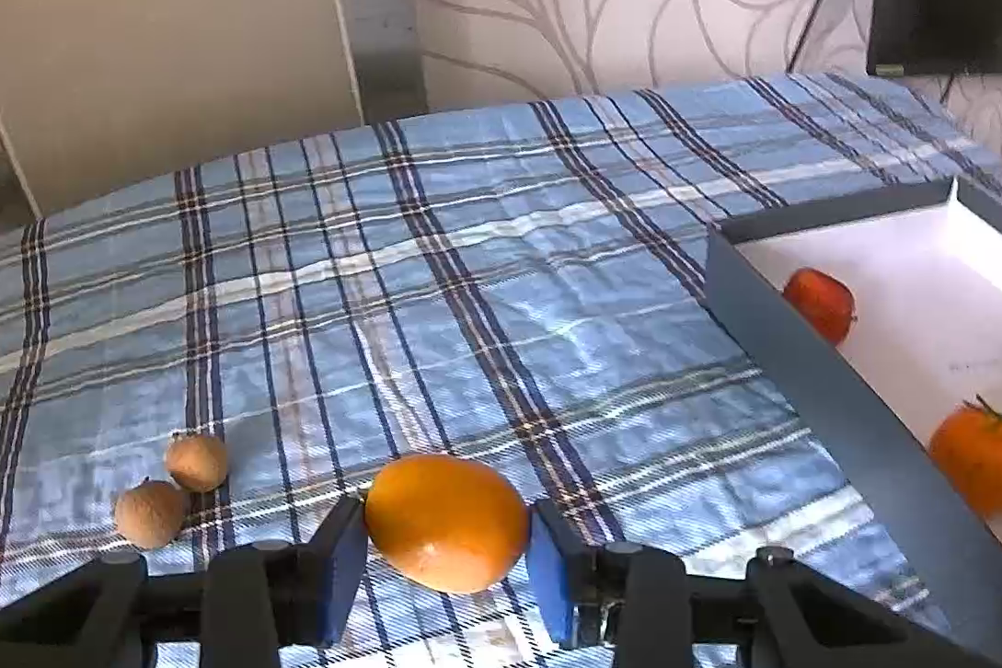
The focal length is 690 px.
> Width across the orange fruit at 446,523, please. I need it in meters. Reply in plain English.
The span of the orange fruit at 446,523 from edge to edge is 0.034 meters.
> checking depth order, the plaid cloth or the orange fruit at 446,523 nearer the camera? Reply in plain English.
Between the orange fruit at 446,523 and the plaid cloth, the nearer to the camera turns out to be the orange fruit.
